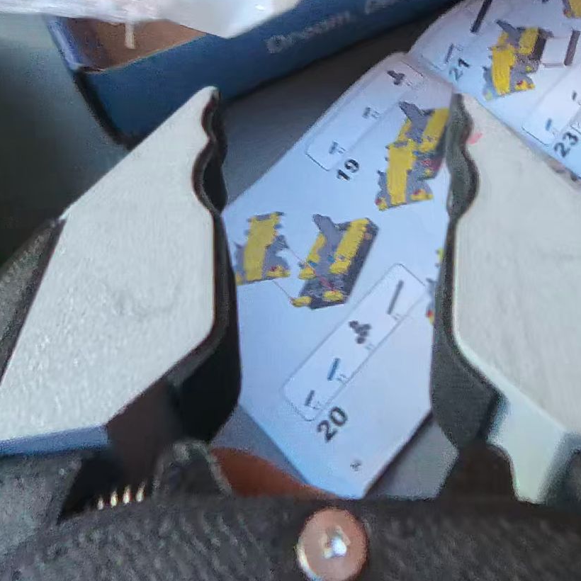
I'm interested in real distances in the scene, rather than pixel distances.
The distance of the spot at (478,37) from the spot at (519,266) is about 10.1 in.
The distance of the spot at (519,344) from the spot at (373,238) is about 7.6 in.
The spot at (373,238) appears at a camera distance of 10.4 in.
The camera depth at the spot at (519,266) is 3.2 in.
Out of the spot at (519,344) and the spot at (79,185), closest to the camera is the spot at (519,344).
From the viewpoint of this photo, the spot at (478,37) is 11.2 in away.
